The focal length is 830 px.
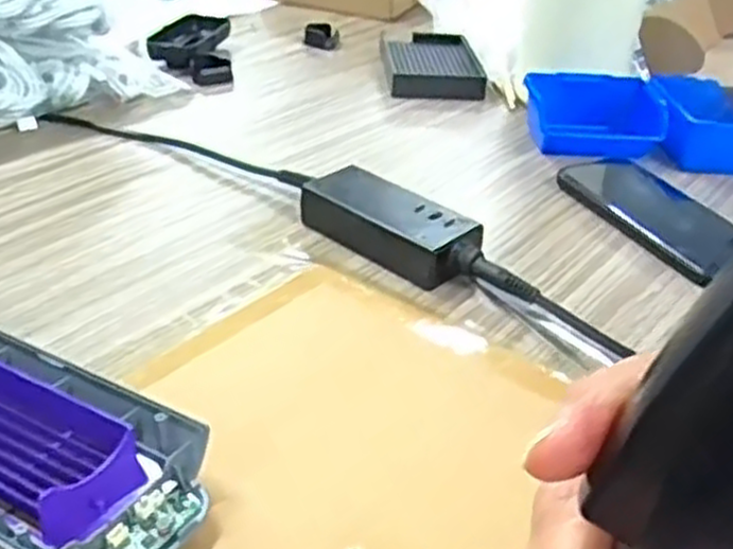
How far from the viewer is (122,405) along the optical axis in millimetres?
357

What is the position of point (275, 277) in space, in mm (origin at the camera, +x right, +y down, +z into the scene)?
(-55, 2, 504)

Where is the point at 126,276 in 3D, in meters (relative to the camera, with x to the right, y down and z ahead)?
(-0.143, 0.001, 0.502)

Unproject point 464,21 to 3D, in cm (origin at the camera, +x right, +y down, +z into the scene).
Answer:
(11.3, -29.3, 95.2)

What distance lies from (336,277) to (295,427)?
12.1 cm

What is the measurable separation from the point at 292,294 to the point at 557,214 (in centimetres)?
23.2

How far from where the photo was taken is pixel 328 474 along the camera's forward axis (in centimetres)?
37.7

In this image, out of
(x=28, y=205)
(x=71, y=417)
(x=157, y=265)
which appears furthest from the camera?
(x=28, y=205)

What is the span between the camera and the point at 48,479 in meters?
0.337

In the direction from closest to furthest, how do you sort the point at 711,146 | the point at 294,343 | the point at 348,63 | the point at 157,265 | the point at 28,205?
the point at 294,343
the point at 157,265
the point at 28,205
the point at 711,146
the point at 348,63

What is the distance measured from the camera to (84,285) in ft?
1.601

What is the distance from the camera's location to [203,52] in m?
0.822

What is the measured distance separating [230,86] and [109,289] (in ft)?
1.195

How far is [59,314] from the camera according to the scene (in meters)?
0.458

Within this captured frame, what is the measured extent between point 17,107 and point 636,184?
502 millimetres

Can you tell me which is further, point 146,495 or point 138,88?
point 138,88

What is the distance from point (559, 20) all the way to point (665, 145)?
151mm

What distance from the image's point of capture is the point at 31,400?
37.8 cm

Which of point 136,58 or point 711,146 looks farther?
point 136,58

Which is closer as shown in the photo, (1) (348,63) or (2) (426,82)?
(2) (426,82)

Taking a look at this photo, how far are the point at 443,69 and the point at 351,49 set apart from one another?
0.437 ft

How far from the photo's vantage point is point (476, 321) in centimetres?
49.3

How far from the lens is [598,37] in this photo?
2.463 feet
